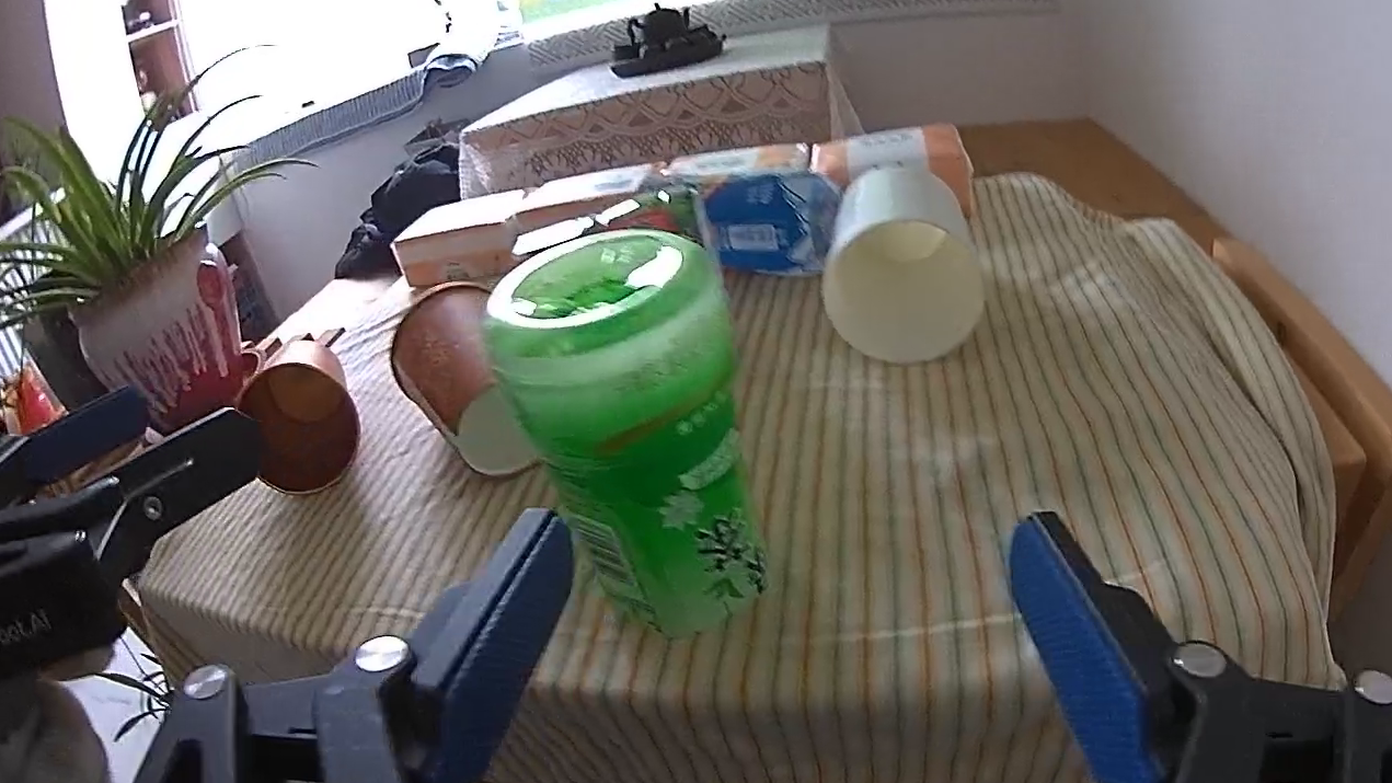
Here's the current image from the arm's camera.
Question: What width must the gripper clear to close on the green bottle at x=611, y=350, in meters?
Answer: around 0.053 m

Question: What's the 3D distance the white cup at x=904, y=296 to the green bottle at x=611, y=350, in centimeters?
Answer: around 18.2 cm

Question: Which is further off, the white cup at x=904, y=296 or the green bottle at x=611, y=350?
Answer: the white cup

